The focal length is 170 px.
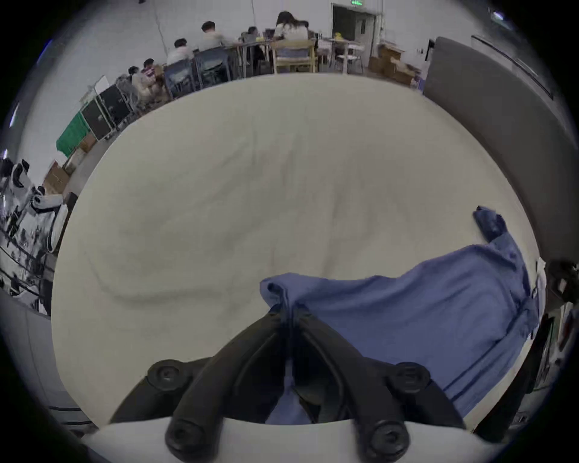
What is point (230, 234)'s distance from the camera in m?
0.230

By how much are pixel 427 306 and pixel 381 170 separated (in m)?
0.241

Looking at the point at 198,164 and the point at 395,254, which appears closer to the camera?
the point at 395,254

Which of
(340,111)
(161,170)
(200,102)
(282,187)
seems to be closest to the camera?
(282,187)

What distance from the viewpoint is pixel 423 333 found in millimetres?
138

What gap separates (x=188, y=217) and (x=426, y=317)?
0.369 meters

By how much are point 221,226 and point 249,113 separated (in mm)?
371

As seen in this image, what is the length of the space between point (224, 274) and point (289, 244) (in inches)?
3.59

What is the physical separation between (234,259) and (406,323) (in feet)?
0.743

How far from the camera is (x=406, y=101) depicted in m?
0.499

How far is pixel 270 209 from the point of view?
0.246 meters

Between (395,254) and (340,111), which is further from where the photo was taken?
(340,111)

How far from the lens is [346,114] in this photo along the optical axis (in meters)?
0.384

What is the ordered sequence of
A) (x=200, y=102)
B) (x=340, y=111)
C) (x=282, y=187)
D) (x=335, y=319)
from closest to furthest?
(x=335, y=319)
(x=282, y=187)
(x=340, y=111)
(x=200, y=102)

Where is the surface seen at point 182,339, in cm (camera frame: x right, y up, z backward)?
(-13.8, -13.8, -16.4)

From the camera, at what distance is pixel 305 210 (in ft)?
0.794

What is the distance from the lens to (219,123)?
395 mm

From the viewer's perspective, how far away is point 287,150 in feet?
1.010

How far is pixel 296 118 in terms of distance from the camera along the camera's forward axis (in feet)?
1.230

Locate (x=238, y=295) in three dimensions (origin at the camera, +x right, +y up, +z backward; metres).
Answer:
(-0.061, -0.076, -0.192)

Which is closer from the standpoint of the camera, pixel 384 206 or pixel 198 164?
pixel 384 206

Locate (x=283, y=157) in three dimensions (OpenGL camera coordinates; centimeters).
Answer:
(-1.2, 13.9, -29.9)

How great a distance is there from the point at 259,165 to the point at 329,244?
0.188m
